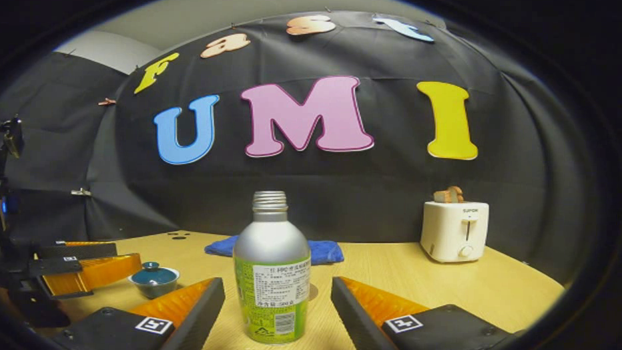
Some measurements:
> I wonder if pixel (362, 75) is further away from the camera than pixel (328, 342).
Yep
> What's the range from the camera to pixel (322, 348) in centimeters? Answer in a sentence.
Pixel (322, 348) sits about 12.4 cm away.
> distance from camera to pixel (231, 230) in centimeters? Tell me briefly.
Roughly 60.4 cm.
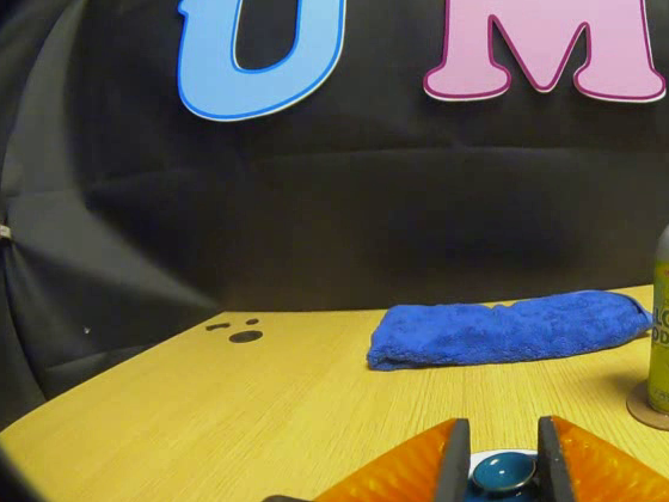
> I wonder if pixel (602, 406) is further away from the camera than pixel (286, 395).
Nope
> What's the range from the camera to pixel (392, 469) in centimeters? Answer in a sentence.
Pixel (392, 469) sits about 10.3 cm away.
> distance from camera to pixel (384, 2) in centimeters? Tell me briefly.
Roughly 50.3 cm.
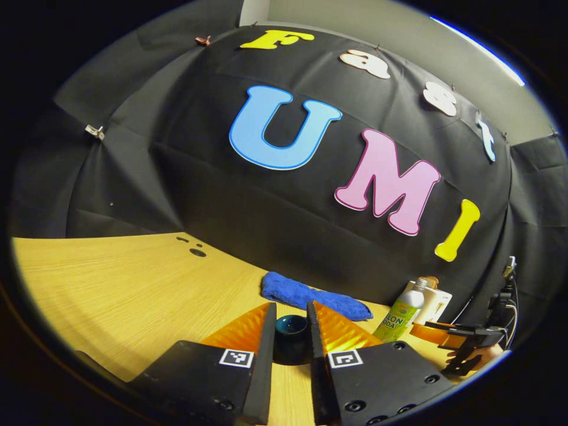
> What's the range from the camera to pixel (180, 105) in centimeters? Answer in a sentence.
Pixel (180, 105) sits about 56.8 cm away.
> distance from camera to pixel (184, 116) in centimeters? Tell me briefly.
Roughly 58.4 cm.
